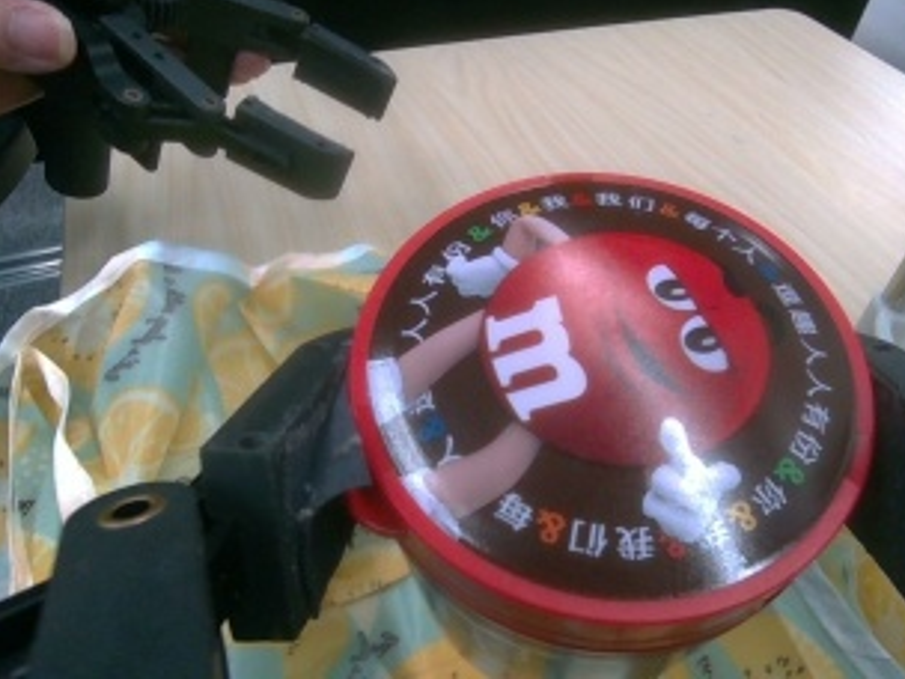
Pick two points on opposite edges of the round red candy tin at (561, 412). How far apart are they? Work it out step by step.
Actual size ≈ 6.2 cm
Edge pixels: (355, 412), (870, 412)
Apparent size = 870 − 355 = 515 px
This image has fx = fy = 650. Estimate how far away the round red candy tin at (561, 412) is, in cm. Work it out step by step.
Distance from the camera = focal length × actual size ÷ apparent size = 650 × 6.2 ÷ 515 = 7.8 cm
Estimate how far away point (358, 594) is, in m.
0.202
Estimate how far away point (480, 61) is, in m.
0.481
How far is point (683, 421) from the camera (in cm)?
7.6
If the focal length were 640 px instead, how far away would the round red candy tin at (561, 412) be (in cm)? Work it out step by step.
Distance from the camera = focal length × actual size ÷ apparent size = 640 × 6.2 ÷ 515 = 7.7 cm
